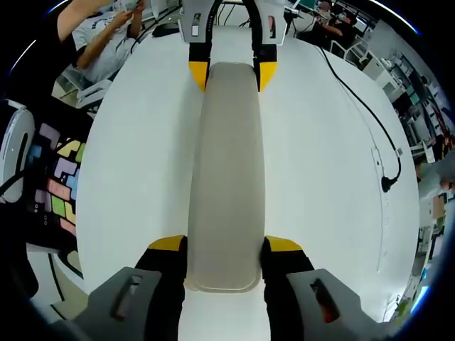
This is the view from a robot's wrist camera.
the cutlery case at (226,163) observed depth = 0.106 m
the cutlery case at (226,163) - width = 0.052 m
